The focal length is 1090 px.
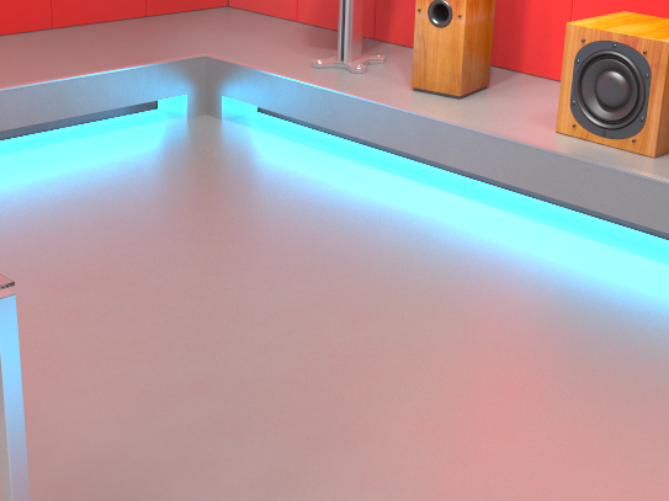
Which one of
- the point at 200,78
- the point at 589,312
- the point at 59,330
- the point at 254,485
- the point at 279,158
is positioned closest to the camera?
the point at 254,485

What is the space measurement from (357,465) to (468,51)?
6.71 ft

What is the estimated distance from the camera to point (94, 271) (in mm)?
3007

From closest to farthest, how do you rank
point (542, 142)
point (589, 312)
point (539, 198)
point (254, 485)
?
point (254, 485)
point (589, 312)
point (542, 142)
point (539, 198)

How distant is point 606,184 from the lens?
3.22 meters

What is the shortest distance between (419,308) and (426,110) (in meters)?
1.08

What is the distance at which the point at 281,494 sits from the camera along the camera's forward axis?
209 centimetres

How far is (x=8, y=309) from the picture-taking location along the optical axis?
1.29 m

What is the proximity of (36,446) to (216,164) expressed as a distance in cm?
183

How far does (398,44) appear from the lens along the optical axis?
4708 mm

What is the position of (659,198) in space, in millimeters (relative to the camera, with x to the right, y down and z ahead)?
(934, -148, 3107)

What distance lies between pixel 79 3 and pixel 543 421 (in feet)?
10.8

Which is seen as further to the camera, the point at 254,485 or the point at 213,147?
the point at 213,147

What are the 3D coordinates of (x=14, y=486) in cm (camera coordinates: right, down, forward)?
(-39, 29, 137)

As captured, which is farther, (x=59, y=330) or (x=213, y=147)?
(x=213, y=147)

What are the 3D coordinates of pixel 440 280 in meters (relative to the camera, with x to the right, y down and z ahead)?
(0.29, 0.08, 3.02)

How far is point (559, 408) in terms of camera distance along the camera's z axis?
2403mm

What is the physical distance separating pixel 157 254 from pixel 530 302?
106 centimetres

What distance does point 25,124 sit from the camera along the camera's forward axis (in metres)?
3.91

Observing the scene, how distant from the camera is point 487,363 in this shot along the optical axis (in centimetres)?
258

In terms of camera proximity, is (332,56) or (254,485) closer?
(254,485)

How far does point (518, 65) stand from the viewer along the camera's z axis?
14.1 ft

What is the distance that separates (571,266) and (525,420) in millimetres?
885
